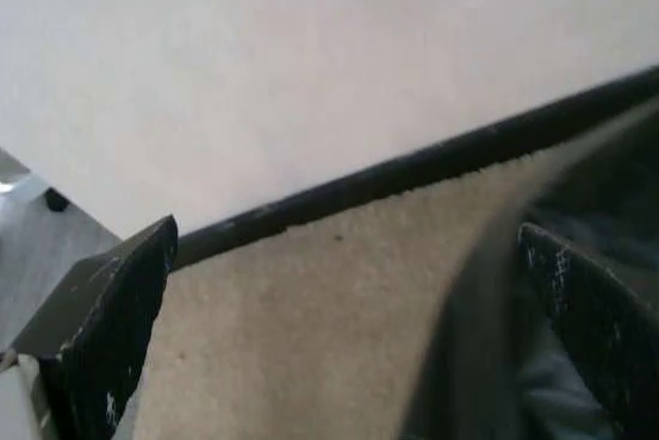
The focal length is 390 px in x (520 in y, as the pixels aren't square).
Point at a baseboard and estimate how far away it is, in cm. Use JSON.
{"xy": [553, 123], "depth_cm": 41.8}
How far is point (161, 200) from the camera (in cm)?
54.7
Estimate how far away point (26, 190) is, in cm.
87.1
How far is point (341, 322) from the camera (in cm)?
48.7
